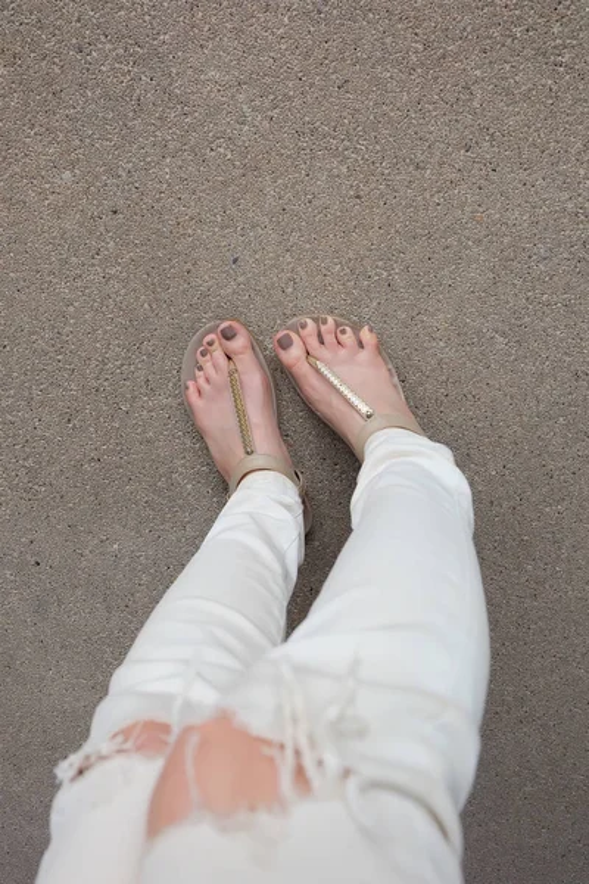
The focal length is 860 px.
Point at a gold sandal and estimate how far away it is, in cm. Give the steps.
Pixel: (243, 420)
Endpoints: (198, 332), (305, 532)
Size in the image = √((305 - 198)² + (532 - 332)²) = 227 px
True size ≈ 22.0 cm
Distance from the camera = focal length × true size / size in the image = 860 × 22.0 / 227 = 83.3 cm
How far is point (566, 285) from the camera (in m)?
0.801
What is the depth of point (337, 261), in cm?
81.6
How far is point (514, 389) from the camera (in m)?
0.824
